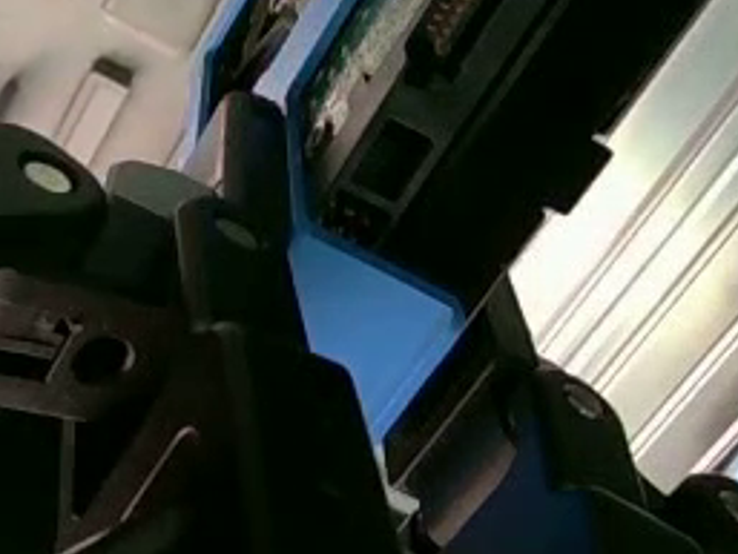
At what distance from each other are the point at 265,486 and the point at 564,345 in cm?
49.6

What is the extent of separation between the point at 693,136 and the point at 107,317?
0.45 meters

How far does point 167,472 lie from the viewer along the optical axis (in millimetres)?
95

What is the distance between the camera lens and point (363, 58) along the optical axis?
5.79 inches

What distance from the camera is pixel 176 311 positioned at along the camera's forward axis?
110 millimetres

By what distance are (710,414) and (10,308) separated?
54.0 cm

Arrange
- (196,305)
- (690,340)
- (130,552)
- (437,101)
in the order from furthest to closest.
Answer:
(690,340) → (437,101) → (196,305) → (130,552)

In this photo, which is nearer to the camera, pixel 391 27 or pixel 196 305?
pixel 196 305

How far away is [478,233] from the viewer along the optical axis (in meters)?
0.14

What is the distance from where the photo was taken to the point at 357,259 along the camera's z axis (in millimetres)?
133

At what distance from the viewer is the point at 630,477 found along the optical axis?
0.401ft

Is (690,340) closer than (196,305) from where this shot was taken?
No

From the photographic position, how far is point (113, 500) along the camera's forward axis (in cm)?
10.2

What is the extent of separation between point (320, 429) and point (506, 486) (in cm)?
3.9

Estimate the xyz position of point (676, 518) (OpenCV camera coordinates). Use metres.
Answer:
(0.033, 0.026, 0.125)

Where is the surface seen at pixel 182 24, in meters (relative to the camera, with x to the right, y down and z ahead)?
(-0.054, -0.073, 0.327)

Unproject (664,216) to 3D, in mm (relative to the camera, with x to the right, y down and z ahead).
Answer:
(135, -28, 538)

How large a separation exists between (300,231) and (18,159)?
0.04 metres

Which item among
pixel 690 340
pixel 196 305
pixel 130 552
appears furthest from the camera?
pixel 690 340

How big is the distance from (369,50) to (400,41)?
11mm

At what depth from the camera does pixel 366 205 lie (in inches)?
5.44

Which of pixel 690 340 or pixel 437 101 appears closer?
pixel 437 101

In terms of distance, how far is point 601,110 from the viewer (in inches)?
5.21
